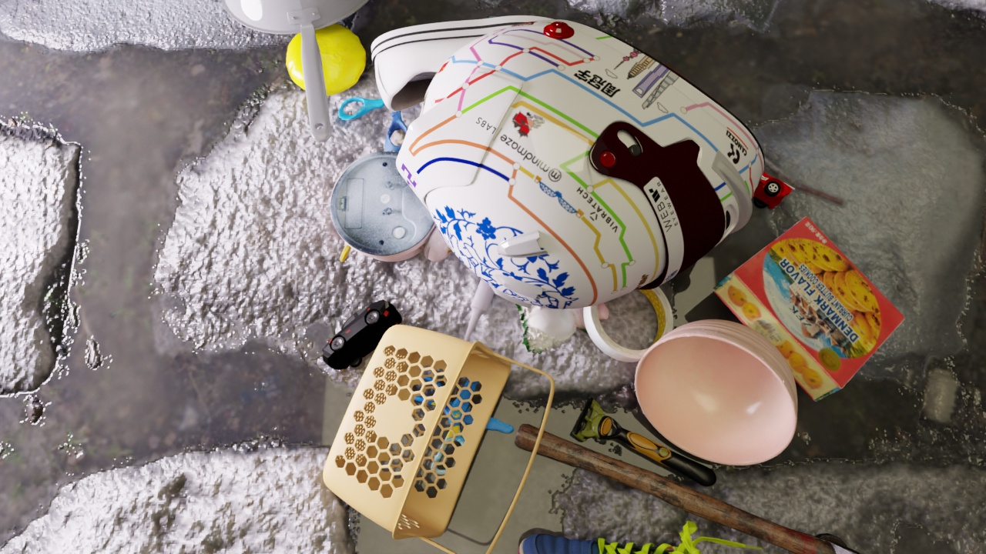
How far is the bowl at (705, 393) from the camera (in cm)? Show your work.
Edges: (635, 393), (797, 393)
Real span parallel to the image plane ≈ 15.4 cm
Apparent span = 797 − 635 = 162 px
Focal length ≈ 710 px
Distance = focal length × real span ÷ apparent span = 710 × 15.4 ÷ 162 = 67.5 cm
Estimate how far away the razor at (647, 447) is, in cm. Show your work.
Edges: (583, 408), (711, 485)
Real span parallel to the image plane ≈ 14.9 cm
Apparent span = √((711 − 583)² + (485 − 408)²) = 149 px
Distance = focal length × real span ÷ apparent span = 710 × 14.9 ÷ 149 = 71.0 cm
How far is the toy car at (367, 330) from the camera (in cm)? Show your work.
Edges: (391, 304), (329, 366)
Real span parallel to the image plane ≈ 9.3 cm
Apparent span = √((391 − 329)² + (366 − 304)²) = 88 px
Distance = focal length × real span ÷ apparent span = 710 × 9.3 ÷ 88 = 75.0 cm
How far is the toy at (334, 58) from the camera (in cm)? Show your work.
Edges: (285, 59), (366, 59)
Real span parallel to the image plane ≈ 9.5 cm
Apparent span = 366 − 285 = 81 px
Distance = focal length × real span ÷ apparent span = 710 × 9.5 ÷ 81 = 83.3 cm
